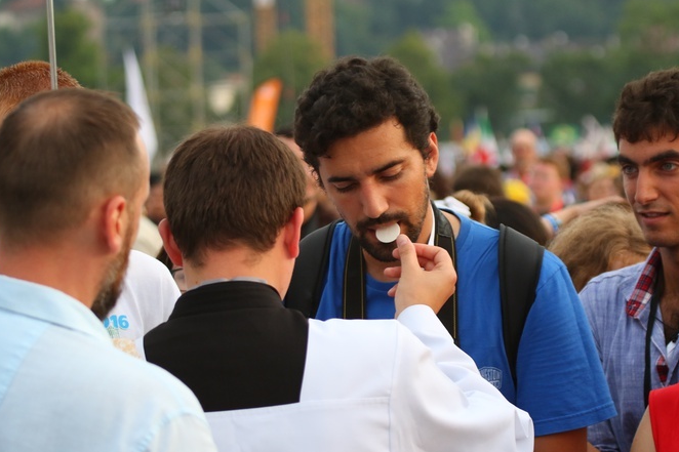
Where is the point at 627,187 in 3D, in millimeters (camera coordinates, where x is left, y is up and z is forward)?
(-1032, 140, 3994)

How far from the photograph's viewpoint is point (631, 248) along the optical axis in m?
4.52

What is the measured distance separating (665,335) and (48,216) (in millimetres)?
2374

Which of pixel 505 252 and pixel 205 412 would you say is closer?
pixel 205 412

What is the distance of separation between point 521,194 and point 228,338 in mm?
10038

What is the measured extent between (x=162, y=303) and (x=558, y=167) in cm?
1064

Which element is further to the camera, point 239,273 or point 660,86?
point 660,86

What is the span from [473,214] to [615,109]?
93 cm

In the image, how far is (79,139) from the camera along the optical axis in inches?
75.9

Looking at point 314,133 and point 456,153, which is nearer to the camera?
point 314,133

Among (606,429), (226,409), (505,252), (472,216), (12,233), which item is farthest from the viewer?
(472,216)

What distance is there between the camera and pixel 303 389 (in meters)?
2.31

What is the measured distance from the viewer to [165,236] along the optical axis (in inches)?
99.9

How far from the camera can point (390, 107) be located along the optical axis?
3163 millimetres

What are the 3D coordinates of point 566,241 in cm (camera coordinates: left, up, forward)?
(-94, -6, 461)

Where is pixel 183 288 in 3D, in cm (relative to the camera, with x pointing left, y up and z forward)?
(70, -28, 496)

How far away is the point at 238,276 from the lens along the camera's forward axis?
7.86 feet

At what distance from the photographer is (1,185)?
194 centimetres

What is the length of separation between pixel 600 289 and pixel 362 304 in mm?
1099

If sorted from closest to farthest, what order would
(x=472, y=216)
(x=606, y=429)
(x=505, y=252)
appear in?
(x=505, y=252), (x=606, y=429), (x=472, y=216)

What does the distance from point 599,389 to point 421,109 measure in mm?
949

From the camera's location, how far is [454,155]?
36.8m

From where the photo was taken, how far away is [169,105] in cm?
7589
